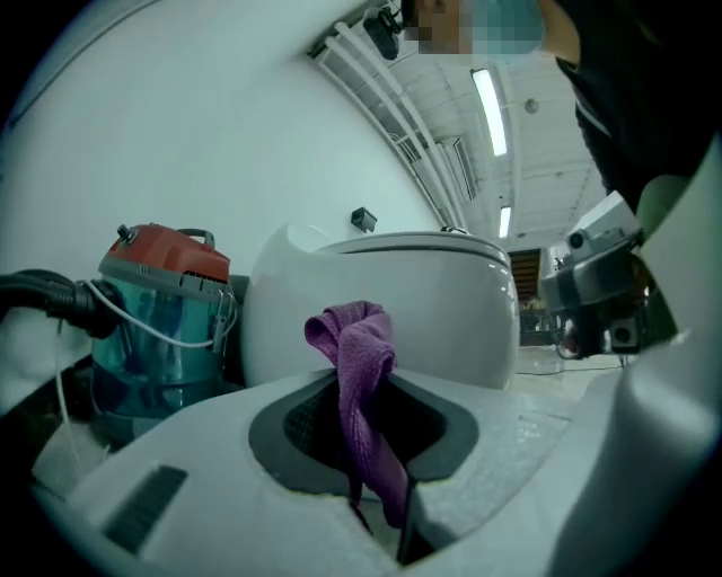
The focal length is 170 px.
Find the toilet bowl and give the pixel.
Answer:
(446, 313)

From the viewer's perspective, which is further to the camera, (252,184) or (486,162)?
(486,162)

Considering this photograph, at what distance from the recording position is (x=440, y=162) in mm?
1983

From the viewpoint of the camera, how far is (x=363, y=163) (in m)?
1.363

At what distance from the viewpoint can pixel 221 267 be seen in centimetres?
32.8

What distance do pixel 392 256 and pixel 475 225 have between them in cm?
467.3

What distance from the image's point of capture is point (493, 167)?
2.087 meters

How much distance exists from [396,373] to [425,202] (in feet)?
10.434

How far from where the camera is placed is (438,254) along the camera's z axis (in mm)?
194

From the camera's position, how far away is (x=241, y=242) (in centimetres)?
63.6

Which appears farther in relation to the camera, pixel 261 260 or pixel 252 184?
pixel 252 184

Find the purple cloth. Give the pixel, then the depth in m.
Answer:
[359,384], 0.082 m

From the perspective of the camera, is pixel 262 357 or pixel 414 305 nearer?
pixel 414 305

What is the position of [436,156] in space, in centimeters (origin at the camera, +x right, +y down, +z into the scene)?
(101.7, -178.2, 188.8)

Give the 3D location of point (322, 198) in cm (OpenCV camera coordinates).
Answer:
(-24.8, -54.8, 98.8)

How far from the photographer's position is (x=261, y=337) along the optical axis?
0.974ft

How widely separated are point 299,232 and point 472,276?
0.455 meters

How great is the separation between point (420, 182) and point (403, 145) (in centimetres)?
64.2

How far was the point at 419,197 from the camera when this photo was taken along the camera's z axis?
7.960 ft
